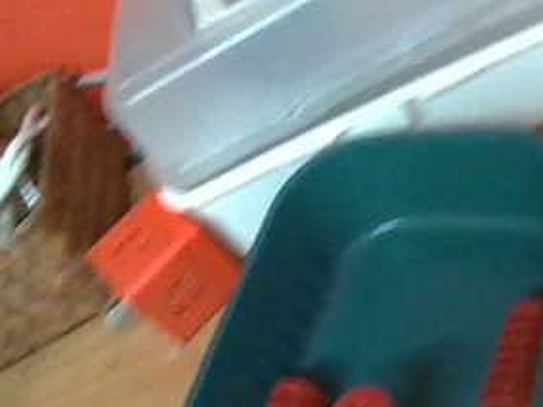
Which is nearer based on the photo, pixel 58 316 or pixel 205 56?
pixel 205 56

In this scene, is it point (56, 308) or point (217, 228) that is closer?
point (217, 228)

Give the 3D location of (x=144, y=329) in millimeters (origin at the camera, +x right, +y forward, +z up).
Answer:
(-80, 488, -81)

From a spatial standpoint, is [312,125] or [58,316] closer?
[312,125]

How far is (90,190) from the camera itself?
52.5cm

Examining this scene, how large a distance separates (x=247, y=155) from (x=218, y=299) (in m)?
0.10

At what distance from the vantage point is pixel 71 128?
0.55 metres

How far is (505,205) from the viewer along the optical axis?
38.2 centimetres

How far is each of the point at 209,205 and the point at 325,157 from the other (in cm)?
7.6

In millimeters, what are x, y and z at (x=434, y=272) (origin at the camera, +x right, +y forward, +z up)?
(89, 397, -37)

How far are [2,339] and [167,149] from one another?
17.9 centimetres

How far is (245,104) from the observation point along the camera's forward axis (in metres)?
0.40

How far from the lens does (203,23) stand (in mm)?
399

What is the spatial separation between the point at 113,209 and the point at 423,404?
281 mm

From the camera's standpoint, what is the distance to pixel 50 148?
0.50 metres

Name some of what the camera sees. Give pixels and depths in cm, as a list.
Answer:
- teal tray (425, 272): 40.0 cm

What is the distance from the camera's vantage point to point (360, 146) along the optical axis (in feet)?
1.29

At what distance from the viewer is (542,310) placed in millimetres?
321
